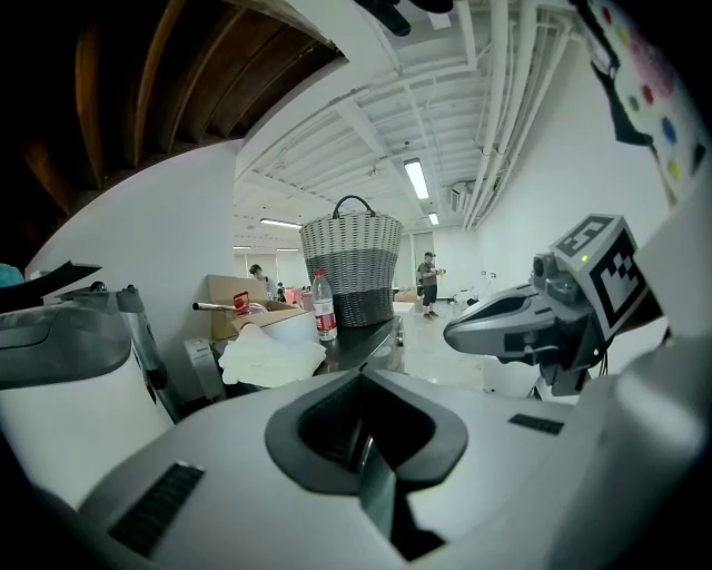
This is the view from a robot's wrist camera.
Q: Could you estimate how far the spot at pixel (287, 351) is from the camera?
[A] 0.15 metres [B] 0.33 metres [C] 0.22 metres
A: B
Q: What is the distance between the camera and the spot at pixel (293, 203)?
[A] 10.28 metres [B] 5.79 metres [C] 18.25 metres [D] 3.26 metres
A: D
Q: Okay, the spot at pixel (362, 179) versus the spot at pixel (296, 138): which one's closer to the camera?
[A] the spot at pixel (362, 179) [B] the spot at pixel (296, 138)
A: B
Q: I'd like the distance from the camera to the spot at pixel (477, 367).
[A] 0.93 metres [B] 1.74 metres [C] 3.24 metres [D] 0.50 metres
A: B
